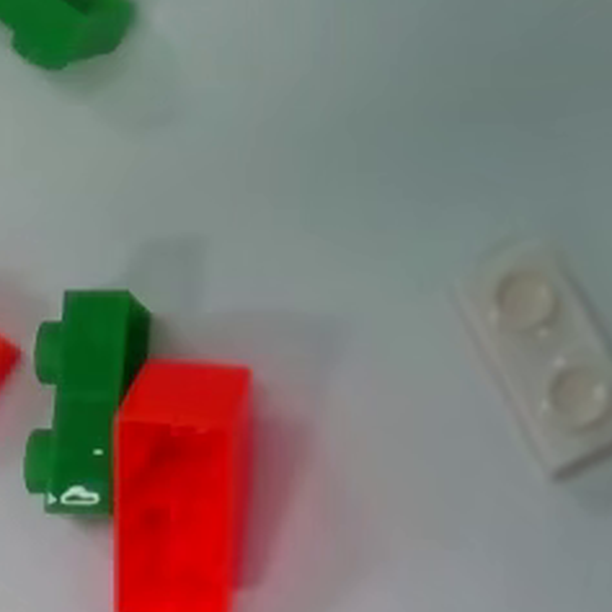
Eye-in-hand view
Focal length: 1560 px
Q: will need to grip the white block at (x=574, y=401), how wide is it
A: 1.6 centimetres
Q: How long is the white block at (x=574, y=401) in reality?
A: 3.3 centimetres
